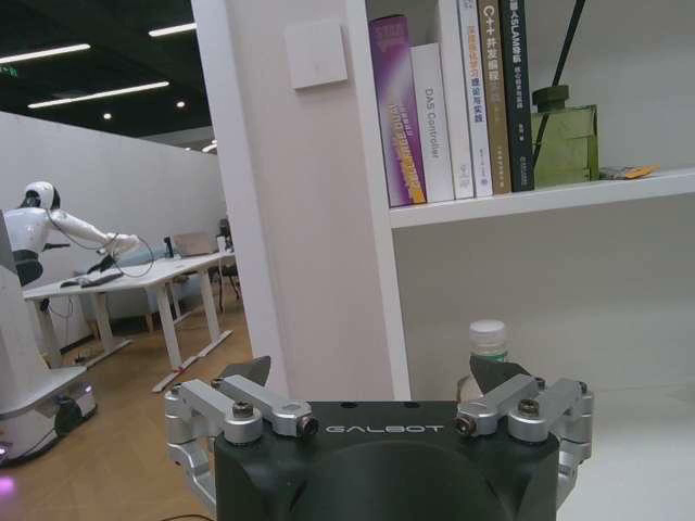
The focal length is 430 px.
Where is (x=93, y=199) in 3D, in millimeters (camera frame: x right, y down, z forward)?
(-2628, -697, 4390)

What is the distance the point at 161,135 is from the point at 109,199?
1.881m

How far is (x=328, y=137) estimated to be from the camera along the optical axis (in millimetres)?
669

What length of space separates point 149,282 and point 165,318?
0.969ft

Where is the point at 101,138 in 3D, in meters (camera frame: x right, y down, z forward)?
(-2.660, -1.383, 4.576)

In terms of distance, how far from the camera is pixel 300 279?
28.26 inches

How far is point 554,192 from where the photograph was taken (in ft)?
1.365

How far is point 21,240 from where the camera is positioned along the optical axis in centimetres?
234.2

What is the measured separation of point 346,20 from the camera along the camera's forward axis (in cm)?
63.5

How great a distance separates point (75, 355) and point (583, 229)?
13.771ft

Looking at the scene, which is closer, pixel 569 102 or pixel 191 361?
pixel 569 102

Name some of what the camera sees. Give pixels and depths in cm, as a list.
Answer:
- small bottle [488,341]: 46.8 cm

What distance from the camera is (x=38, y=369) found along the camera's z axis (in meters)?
2.282

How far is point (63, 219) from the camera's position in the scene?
8.154 feet

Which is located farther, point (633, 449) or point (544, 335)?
point (544, 335)

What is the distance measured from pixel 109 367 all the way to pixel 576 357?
3.593 metres

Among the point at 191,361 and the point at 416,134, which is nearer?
the point at 416,134

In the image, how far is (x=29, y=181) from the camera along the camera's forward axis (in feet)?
12.080
